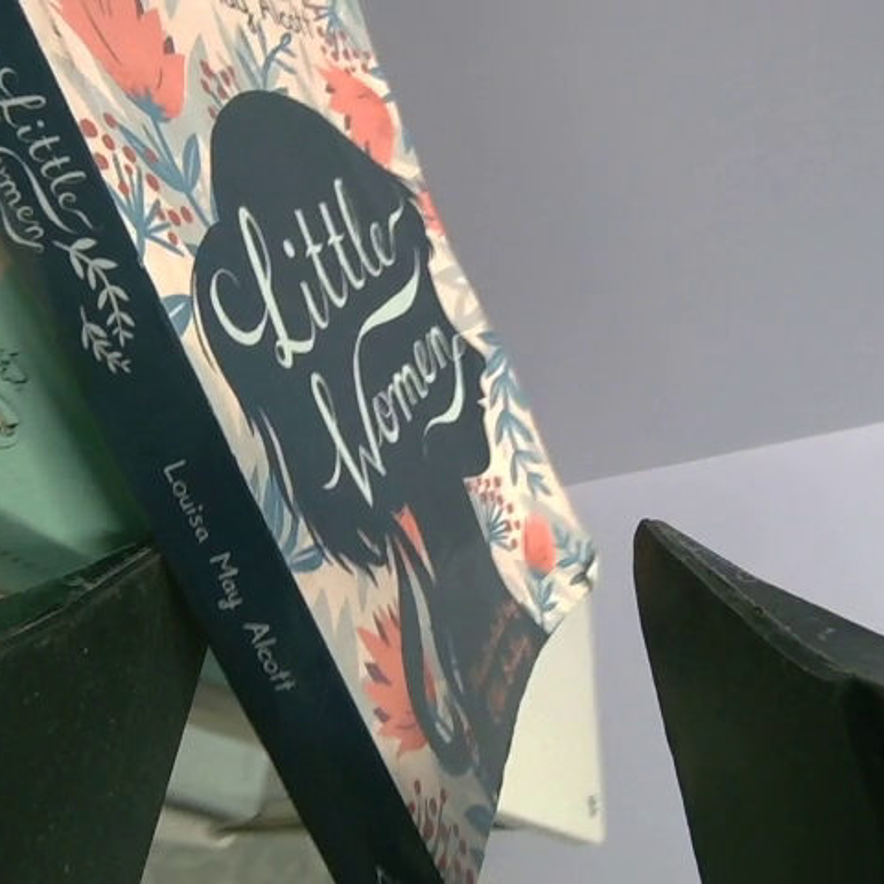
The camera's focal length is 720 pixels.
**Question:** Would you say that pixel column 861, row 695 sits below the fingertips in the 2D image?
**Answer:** Yes.

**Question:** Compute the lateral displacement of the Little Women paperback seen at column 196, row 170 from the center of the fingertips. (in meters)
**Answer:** Something like 0.039 m to the left.

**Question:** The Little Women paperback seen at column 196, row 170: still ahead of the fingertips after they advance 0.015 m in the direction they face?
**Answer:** Yes.

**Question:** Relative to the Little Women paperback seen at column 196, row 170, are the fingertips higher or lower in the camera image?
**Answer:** The fingertips are lower in the camera image.

